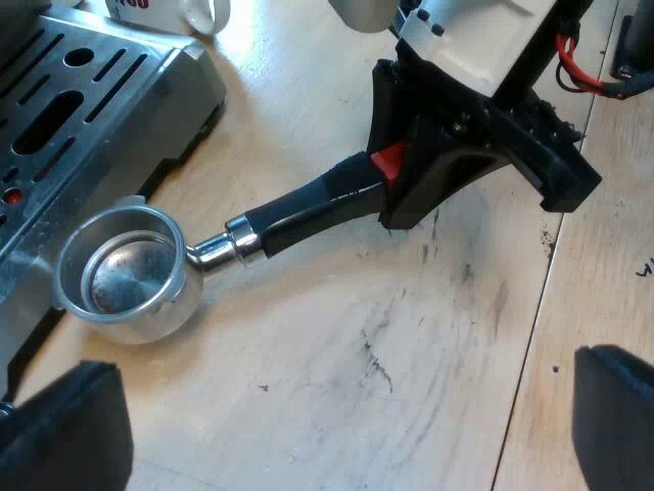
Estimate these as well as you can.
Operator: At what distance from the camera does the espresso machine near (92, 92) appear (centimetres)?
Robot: 37.8 centimeters
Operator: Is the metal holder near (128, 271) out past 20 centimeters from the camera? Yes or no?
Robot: yes
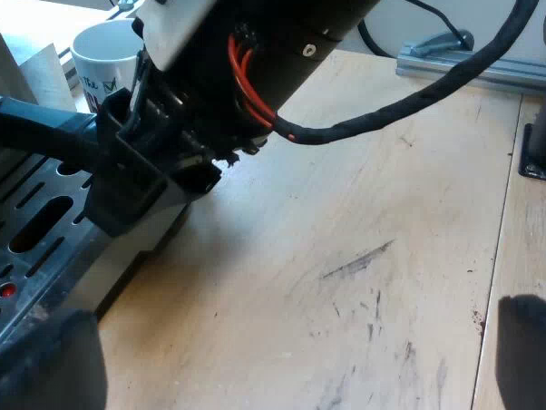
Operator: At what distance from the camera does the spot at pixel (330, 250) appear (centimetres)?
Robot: 42.7 centimeters
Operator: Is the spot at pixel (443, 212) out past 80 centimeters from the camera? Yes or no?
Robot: no
